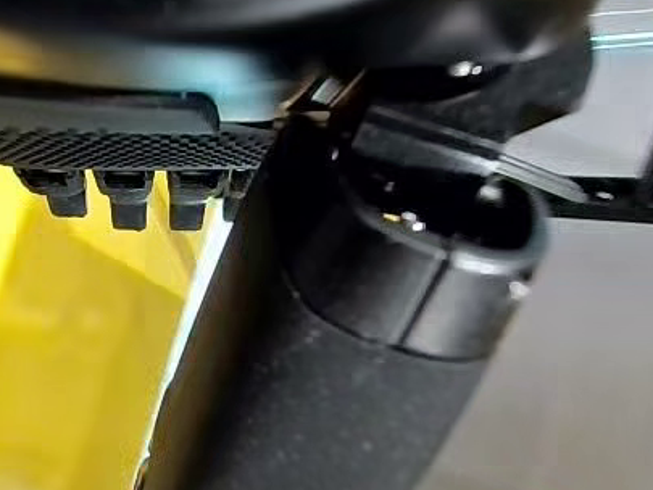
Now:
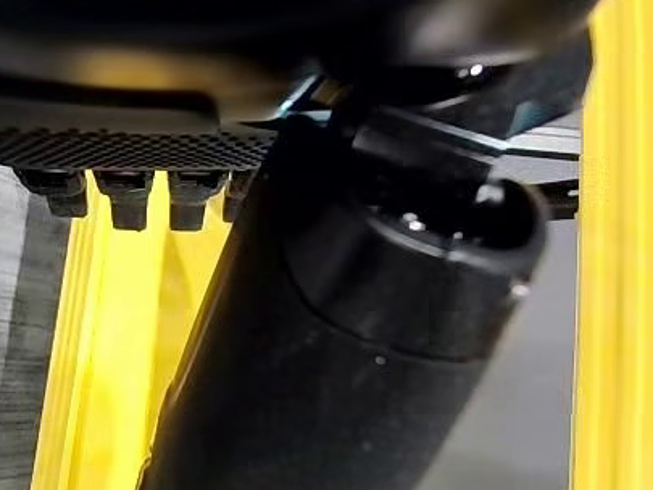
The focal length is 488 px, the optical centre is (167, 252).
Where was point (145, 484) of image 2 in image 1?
on the gripper
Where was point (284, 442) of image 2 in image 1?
on the gripper
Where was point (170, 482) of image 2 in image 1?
on the gripper
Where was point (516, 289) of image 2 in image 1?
on the gripper
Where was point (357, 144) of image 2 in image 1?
on the gripper
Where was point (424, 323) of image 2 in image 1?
on the gripper
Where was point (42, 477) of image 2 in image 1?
out of view
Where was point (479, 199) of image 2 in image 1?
on the gripper
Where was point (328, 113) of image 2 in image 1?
on the gripper
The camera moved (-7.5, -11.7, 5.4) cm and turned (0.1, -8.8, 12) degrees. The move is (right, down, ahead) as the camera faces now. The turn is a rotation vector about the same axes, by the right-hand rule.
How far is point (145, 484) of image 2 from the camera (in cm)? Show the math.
Same point in image 1: it moves with the camera, so can't triangulate
Depth by eye ≈ 9.0 cm
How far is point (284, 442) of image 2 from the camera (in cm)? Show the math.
Same point in image 1: it moves with the camera, so can't triangulate
Depth by eye ≈ 6.9 cm
